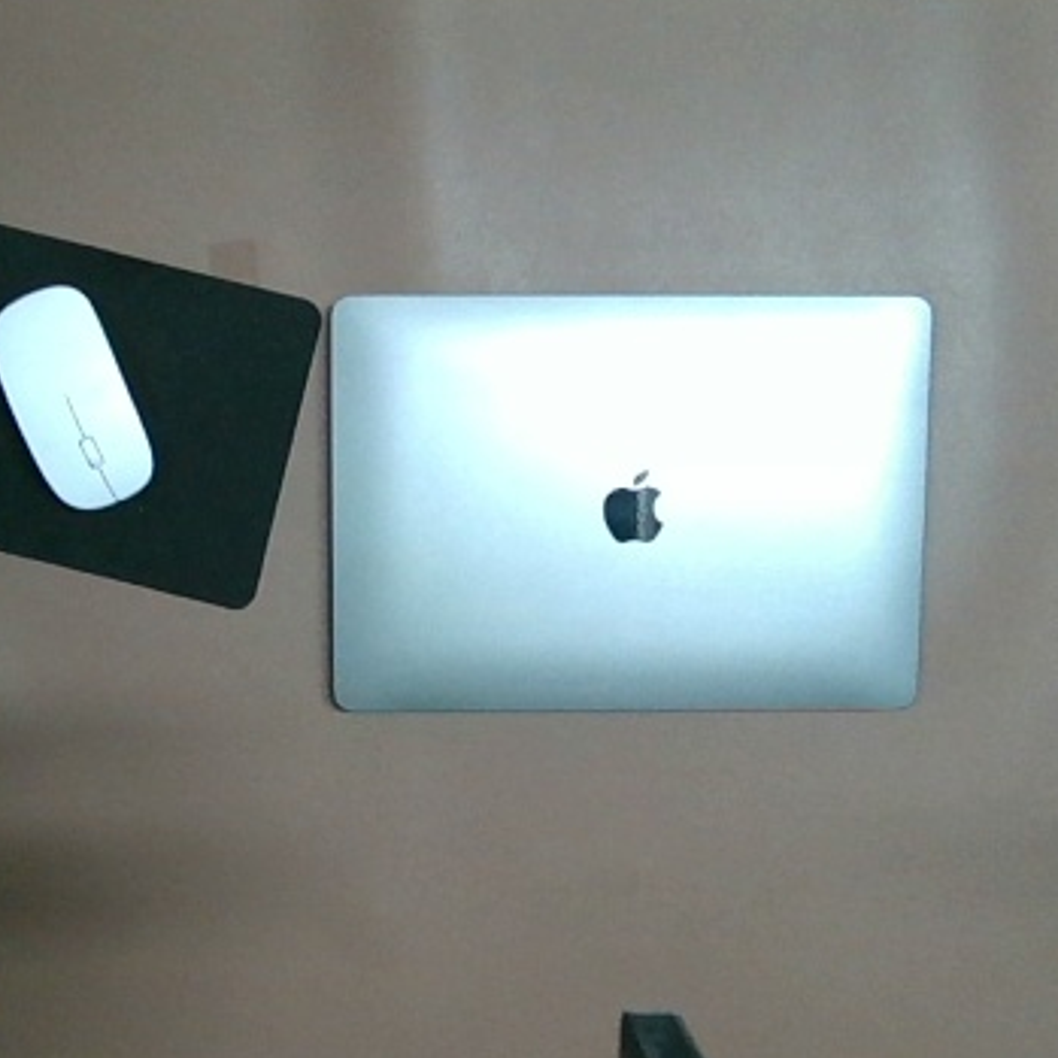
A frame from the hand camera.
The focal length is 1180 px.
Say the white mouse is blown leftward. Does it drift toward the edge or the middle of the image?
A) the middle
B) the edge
B) the edge
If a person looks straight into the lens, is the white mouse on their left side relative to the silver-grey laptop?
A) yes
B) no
B) no
